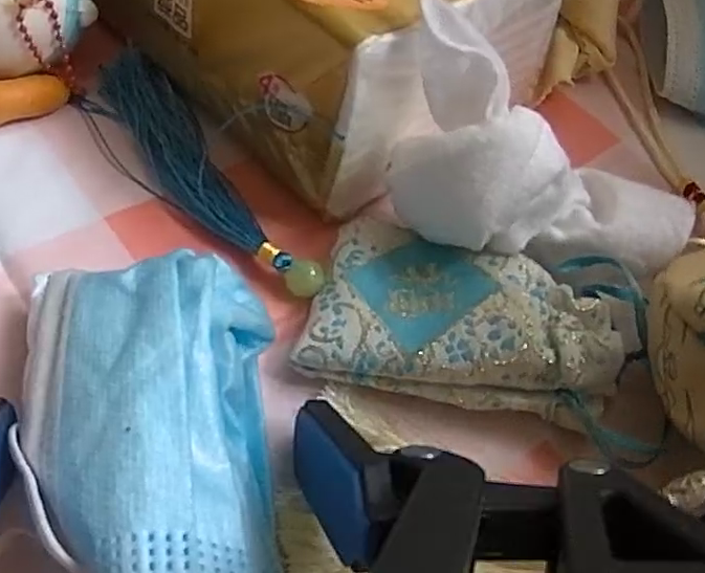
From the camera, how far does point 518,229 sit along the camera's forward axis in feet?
0.617

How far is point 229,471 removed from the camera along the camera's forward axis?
133 mm

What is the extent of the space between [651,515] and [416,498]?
0.030 meters

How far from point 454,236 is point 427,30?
48 mm

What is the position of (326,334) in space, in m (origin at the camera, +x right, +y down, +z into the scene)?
(-0.006, 0.011, 0.178)

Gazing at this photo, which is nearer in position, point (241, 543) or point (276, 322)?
point (241, 543)

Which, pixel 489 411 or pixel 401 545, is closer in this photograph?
pixel 401 545

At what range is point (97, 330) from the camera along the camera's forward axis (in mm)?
144

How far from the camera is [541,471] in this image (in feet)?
0.580

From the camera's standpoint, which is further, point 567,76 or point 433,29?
point 567,76

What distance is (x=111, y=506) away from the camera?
0.116 metres

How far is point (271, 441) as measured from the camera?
169 mm

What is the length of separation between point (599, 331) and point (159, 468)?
0.109 metres

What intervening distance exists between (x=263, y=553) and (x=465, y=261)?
8.9cm

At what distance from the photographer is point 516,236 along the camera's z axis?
188 millimetres

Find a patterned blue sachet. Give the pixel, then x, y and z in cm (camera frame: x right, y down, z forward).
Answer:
(438, 314), at (2.0, 0.7, 18.0)

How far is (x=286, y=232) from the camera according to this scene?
20.7 cm

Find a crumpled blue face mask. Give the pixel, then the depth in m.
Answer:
[147, 398], 0.131 m

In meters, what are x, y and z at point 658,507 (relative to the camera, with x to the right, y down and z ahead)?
(0.040, 0.028, 0.091)
